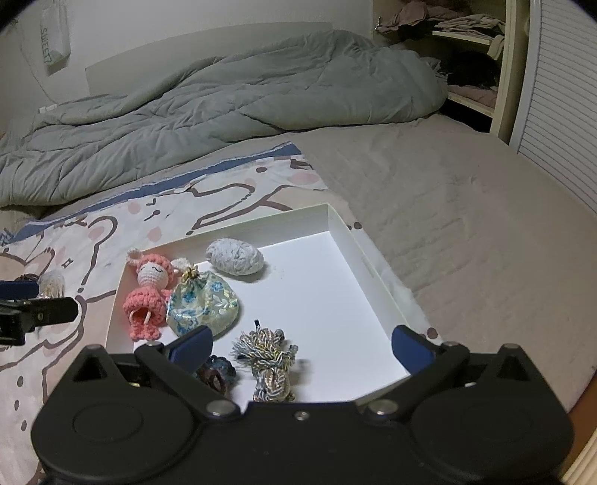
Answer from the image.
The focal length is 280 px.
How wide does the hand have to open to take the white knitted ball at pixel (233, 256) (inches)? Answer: About 2 inches
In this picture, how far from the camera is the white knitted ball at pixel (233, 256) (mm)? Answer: About 348 millimetres
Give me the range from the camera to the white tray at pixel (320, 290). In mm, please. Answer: About 348 millimetres
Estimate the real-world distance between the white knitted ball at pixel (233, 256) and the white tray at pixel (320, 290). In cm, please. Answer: About 12 centimetres
